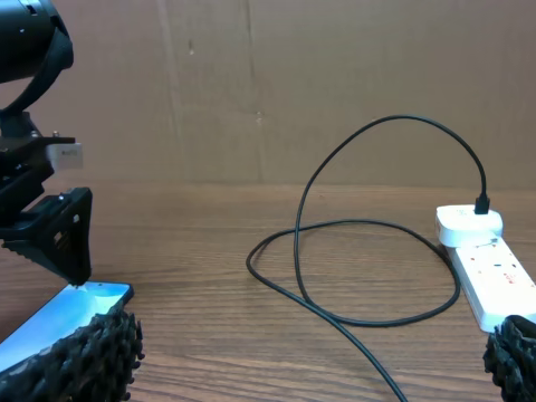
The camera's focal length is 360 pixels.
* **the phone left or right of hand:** left
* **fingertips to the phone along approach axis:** 212 millimeters
